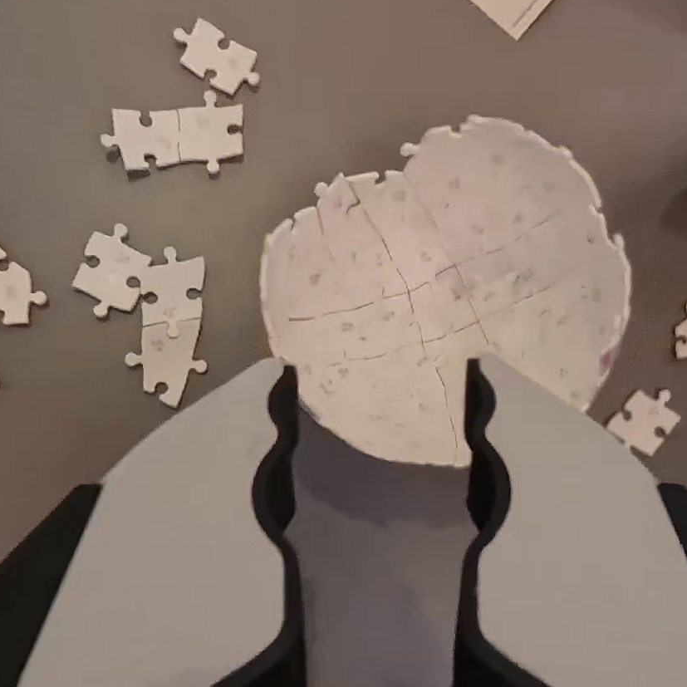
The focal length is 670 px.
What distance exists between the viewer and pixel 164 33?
1.097 feet

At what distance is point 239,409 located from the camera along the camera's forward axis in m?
0.109

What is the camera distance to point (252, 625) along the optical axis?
70 mm

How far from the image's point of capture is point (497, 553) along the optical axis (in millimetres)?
78

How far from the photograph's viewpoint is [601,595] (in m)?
0.071

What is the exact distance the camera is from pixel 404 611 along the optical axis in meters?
0.291

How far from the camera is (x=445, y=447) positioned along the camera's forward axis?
0.237 meters
